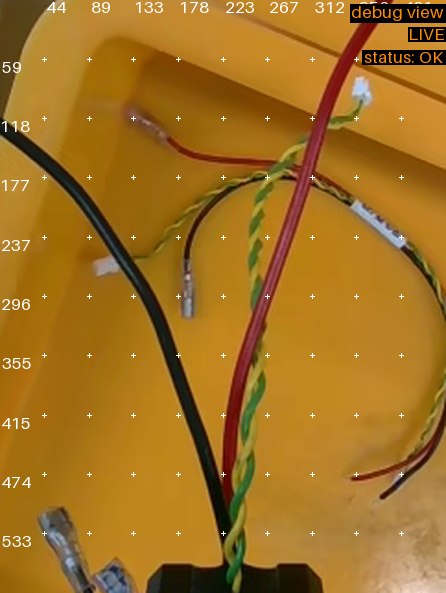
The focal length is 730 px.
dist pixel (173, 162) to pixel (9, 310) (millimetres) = 80
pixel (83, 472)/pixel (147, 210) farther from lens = pixel (83, 472)
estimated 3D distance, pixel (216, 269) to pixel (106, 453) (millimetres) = 89
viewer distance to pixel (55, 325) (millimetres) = 276
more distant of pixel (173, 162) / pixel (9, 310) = pixel (173, 162)
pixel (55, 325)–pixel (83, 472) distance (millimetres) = 63
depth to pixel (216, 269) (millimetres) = 264
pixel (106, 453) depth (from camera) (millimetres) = 294
